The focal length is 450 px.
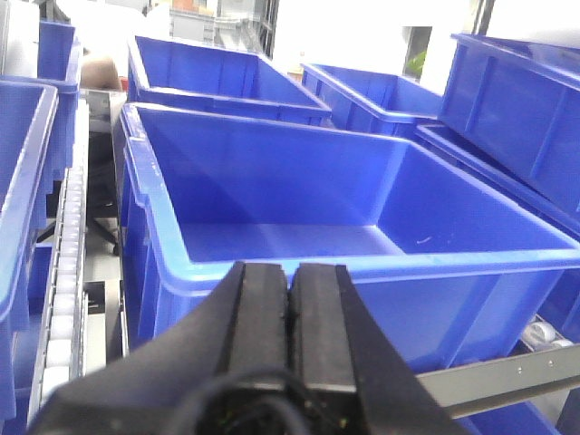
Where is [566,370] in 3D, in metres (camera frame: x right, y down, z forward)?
(0.371, 0.223, 0.583)

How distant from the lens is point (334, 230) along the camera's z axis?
0.720 m

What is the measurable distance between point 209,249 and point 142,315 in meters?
0.200

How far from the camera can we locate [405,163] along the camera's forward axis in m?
0.741

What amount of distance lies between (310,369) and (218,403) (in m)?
0.019

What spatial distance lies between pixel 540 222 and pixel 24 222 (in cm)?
55.2

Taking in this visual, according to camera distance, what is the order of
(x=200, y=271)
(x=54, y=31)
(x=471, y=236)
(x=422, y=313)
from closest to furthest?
(x=200, y=271) < (x=422, y=313) < (x=471, y=236) < (x=54, y=31)

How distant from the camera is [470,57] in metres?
0.837

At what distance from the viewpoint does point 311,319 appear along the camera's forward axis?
0.093 metres

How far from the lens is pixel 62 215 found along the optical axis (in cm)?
62.1

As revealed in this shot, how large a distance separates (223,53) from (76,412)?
1244 millimetres

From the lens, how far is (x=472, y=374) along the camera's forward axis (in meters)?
0.526

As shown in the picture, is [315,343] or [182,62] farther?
[182,62]

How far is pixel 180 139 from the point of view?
612 millimetres

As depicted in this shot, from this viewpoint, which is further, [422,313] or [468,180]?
[468,180]

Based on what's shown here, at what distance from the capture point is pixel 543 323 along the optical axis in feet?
2.162

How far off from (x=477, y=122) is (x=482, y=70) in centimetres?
9.6

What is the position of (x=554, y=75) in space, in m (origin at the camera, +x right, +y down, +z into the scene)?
(0.396, -0.177, 0.652)

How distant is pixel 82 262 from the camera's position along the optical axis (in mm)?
571

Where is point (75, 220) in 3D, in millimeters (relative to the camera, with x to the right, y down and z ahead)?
(-277, 31, 611)

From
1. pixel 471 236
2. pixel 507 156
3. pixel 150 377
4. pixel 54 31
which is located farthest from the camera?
pixel 54 31

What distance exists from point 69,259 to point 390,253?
46.4cm
